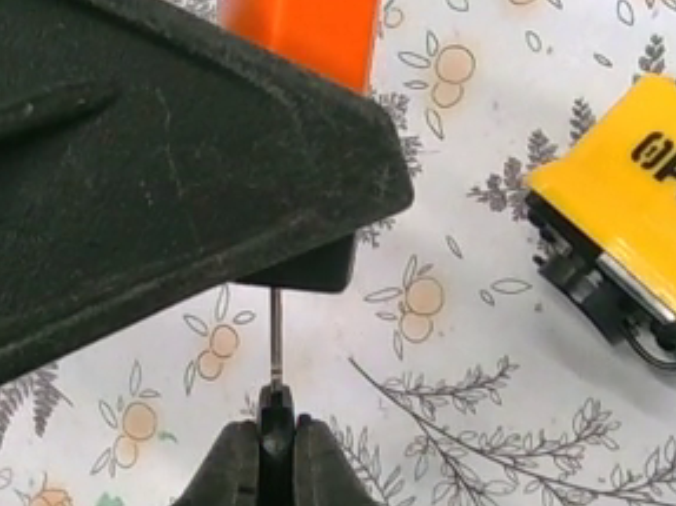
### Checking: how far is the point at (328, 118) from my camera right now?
10.4 cm

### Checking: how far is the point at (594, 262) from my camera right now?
18.4 cm

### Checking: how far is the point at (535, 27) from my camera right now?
23.1 cm

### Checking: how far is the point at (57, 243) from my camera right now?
9.7 cm

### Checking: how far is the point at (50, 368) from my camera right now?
28.6 cm

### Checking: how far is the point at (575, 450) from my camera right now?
20.3 cm

